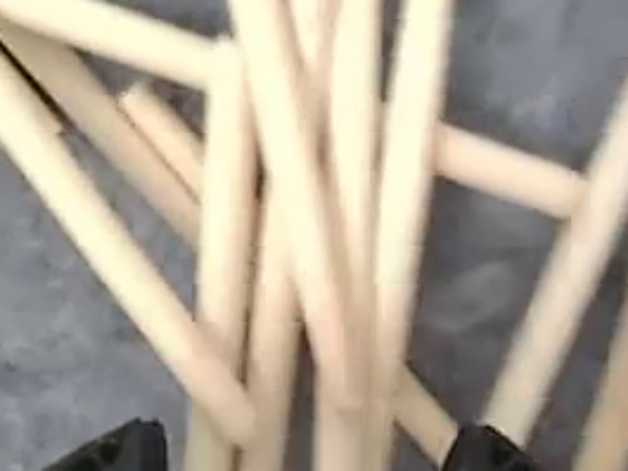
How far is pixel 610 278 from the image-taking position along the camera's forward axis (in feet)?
0.466

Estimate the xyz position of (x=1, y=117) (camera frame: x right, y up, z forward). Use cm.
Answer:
(-3.4, 1.3, 11.6)

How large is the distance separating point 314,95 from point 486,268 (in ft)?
0.129

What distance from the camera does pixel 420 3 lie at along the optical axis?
0.116m

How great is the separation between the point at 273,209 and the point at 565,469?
0.060 m

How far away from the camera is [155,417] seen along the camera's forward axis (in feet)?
0.463

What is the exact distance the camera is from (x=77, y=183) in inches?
4.63

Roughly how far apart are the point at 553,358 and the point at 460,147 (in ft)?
0.096

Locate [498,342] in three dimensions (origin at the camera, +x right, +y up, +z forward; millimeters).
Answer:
(25, -14, 143)

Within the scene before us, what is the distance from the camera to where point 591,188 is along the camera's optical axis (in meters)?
0.129

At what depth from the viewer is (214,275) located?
4.82 inches

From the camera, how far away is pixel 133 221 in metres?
0.135

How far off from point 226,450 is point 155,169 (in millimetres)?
36

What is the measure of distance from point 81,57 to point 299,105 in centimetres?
3.1

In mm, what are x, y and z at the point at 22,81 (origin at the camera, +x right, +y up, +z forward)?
(-32, 17, 118)

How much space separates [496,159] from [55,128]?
0.053m

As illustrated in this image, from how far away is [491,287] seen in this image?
0.142m

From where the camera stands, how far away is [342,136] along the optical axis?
4.60 inches
